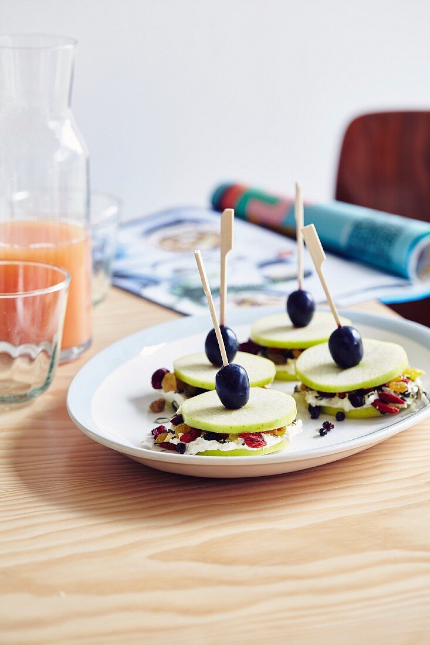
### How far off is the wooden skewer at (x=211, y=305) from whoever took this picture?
27 in

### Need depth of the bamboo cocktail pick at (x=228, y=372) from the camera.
26 in

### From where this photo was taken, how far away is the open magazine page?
42 in

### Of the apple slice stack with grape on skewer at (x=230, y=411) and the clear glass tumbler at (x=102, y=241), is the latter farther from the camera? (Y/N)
Y

